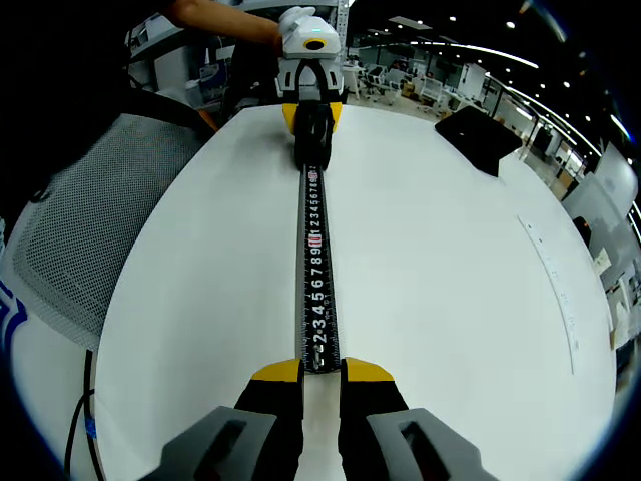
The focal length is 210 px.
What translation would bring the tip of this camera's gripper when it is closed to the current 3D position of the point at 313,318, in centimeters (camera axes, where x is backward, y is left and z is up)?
(-1.3, 1.0, 1.9)

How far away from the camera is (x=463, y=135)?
1.253ft

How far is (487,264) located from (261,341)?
0.248 metres

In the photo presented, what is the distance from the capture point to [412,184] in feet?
0.863

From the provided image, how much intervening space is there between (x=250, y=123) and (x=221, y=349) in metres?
0.430

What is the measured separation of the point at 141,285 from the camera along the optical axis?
15.1 cm

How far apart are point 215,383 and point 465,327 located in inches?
8.18

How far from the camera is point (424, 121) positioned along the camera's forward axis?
484 millimetres

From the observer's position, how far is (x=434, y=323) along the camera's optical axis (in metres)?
0.154

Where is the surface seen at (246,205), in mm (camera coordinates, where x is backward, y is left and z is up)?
(-216, 82, 53)

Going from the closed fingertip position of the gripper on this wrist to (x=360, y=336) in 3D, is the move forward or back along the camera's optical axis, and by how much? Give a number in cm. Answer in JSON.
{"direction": "forward", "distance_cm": 2.1}

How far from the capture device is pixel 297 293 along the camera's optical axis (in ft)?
0.533

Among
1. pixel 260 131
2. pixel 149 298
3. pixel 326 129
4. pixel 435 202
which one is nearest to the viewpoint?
pixel 149 298

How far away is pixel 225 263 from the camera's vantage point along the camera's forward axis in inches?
6.83

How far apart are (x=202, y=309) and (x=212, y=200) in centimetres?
13.2

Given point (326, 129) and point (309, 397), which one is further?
point (326, 129)

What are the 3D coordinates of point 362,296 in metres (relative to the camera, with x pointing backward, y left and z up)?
(-0.165, -0.031, -0.033)

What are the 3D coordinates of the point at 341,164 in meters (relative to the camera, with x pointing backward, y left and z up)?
(-0.275, -0.025, 0.125)

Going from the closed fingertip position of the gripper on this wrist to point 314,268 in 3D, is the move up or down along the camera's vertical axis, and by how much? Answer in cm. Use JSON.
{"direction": "up", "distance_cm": 5.2}

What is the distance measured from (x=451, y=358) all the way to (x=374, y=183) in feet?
0.703

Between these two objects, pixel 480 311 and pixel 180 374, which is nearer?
pixel 180 374

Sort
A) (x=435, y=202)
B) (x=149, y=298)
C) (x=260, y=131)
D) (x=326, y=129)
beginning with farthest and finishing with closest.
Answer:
(x=260, y=131) → (x=435, y=202) → (x=326, y=129) → (x=149, y=298)

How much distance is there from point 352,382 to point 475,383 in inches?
5.28

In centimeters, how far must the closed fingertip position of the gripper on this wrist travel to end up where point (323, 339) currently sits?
0.9

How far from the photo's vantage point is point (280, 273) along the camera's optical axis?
0.172 m

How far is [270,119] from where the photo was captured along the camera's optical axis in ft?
1.263

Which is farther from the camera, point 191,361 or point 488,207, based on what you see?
point 488,207
